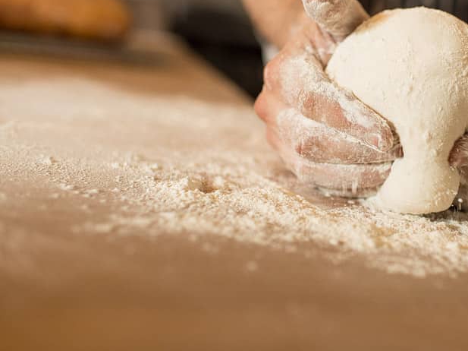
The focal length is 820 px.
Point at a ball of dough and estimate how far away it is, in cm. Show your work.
Pixel: (421, 96)
Opposite edges: (409, 9), (436, 211)
Size in pixels = sqrt((436 - 409)**2 + (211 - 9)**2) = 204 px
Real size ~ 16.0 cm
Depth = focal length * real size / size in pixels = 820 * 16.0 / 204 = 64.3 cm
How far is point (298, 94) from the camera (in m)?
0.65
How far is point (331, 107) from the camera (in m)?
0.63
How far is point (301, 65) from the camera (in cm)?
66.0
